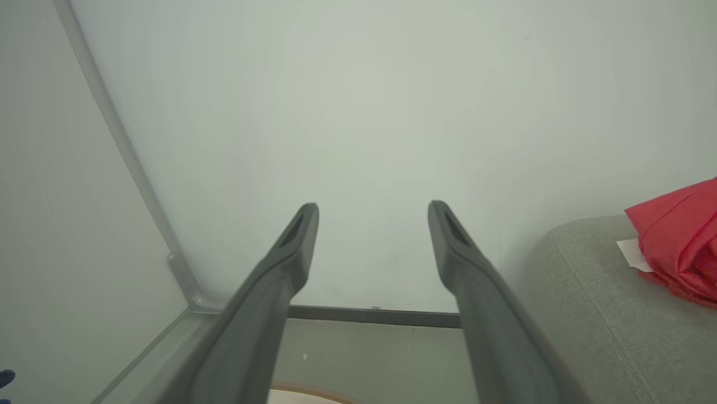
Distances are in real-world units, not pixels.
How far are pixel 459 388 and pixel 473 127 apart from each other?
0.50 metres

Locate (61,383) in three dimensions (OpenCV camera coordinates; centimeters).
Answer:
(-57.7, 35.9, 49.7)

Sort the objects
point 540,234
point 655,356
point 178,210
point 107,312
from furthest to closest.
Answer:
point 178,210 > point 107,312 > point 540,234 > point 655,356

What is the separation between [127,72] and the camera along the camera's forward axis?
0.57 meters

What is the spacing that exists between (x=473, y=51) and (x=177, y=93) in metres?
0.57

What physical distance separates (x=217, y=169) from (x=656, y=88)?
30.96 inches

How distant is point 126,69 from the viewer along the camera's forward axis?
0.57 meters

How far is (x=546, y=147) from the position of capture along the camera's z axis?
441 mm

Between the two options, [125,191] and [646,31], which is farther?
[125,191]

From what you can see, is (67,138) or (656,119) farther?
(67,138)

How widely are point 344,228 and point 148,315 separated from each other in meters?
0.55

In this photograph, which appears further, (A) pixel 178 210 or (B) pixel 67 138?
(A) pixel 178 210

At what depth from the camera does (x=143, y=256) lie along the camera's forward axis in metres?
0.68

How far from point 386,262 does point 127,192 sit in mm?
632

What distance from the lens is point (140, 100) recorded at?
593 mm

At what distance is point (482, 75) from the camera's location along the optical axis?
0.42m

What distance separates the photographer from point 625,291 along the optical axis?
27.8cm

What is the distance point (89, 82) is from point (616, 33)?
95.5 cm

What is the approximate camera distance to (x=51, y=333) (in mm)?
493

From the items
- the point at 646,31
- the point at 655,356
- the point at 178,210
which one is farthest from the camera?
the point at 178,210

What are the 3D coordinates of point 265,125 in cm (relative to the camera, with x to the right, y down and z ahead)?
(-18.1, -14.7, 55.0)

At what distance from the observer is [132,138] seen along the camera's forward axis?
0.64m

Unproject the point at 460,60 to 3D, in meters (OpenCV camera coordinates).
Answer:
(0.157, -0.211, 0.420)
